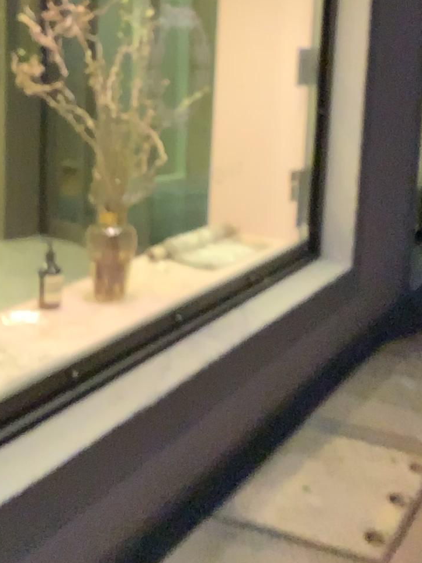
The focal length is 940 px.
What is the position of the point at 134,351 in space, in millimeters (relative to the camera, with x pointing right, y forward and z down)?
(-207, 2619, 188)

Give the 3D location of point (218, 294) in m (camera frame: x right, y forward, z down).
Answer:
(0.02, 3.07, 0.04)

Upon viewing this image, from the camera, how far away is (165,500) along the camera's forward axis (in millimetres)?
2614

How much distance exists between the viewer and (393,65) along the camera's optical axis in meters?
3.93

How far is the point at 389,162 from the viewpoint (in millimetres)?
4097

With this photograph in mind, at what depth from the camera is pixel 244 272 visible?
3270 millimetres

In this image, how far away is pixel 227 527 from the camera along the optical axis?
255 cm

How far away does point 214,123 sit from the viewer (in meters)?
3.85

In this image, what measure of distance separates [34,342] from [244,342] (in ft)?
2.49

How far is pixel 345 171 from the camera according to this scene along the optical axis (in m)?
3.70

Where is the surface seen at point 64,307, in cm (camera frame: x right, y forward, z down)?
(-43, 279, 7)

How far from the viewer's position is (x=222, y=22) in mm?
3729

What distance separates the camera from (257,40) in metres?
3.71
